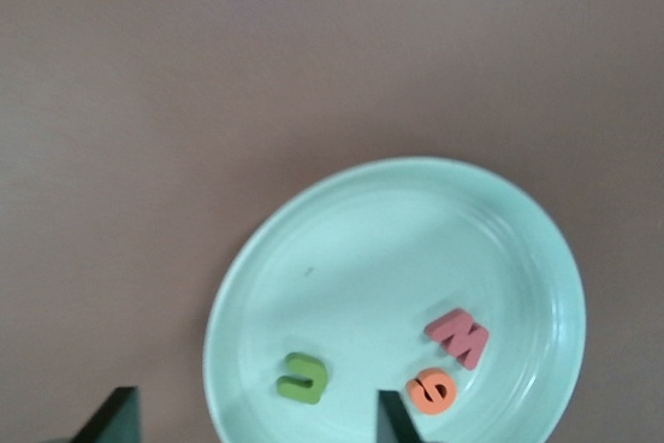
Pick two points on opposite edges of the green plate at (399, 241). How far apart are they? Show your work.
True size: about 19.6 cm
Opposite edges: (205, 386), (580, 281)
Size in the image = sqrt((580 - 205)^2 + (386 - 281)^2) = 389 px
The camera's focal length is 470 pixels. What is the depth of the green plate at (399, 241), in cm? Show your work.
Distance = focal length * true size / size in the image = 470 * 19.6 / 389 = 23.7 cm
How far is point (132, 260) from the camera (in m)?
0.232
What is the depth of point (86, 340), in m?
0.236
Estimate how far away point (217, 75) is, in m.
0.220
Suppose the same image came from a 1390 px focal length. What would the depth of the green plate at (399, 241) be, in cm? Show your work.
Distance = focal length * true size / size in the image = 1390 * 19.6 / 389 = 70.0 cm
